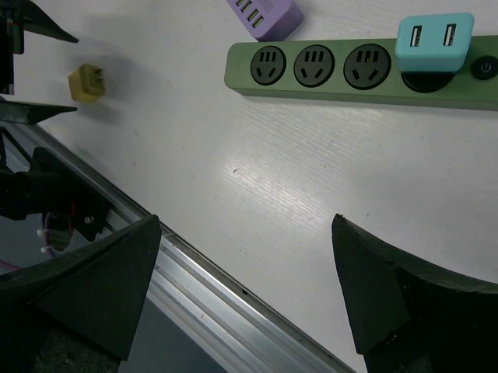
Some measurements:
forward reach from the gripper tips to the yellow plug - 28.9 cm.
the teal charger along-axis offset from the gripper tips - 10.3 cm.
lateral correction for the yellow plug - 22.9 cm to the left.
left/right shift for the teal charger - 11.3 cm to the right.
